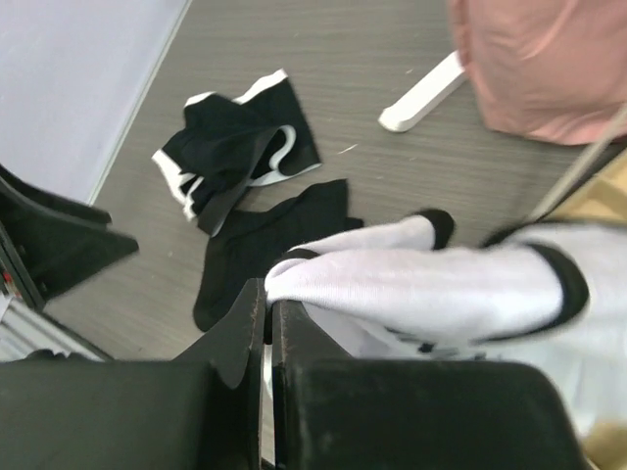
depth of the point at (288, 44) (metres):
0.64
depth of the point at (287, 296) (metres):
0.13
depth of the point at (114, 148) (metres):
0.74
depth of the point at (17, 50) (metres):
0.62
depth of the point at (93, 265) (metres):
0.29
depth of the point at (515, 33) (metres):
0.31
